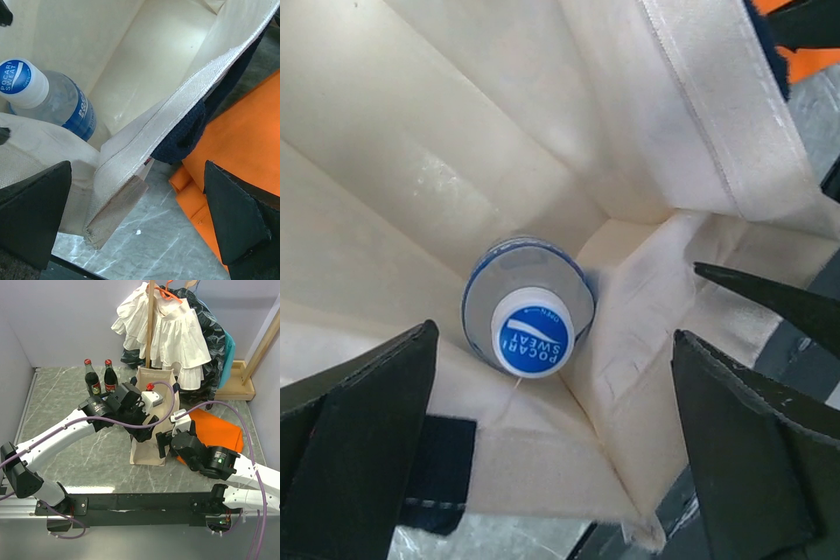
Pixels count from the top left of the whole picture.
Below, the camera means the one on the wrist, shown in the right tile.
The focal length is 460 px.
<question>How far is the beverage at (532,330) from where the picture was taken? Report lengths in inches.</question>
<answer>About 6.4 inches.</answer>
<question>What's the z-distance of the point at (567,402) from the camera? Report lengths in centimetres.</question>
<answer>About 17.9 centimetres.</answer>
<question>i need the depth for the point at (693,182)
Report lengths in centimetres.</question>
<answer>About 16.8 centimetres.</answer>
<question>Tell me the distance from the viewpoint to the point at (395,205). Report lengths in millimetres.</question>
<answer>About 347 millimetres.</answer>
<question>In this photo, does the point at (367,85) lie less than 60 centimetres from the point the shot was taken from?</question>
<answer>Yes.</answer>
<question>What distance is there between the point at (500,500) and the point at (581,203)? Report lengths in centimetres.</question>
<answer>About 26.6 centimetres.</answer>
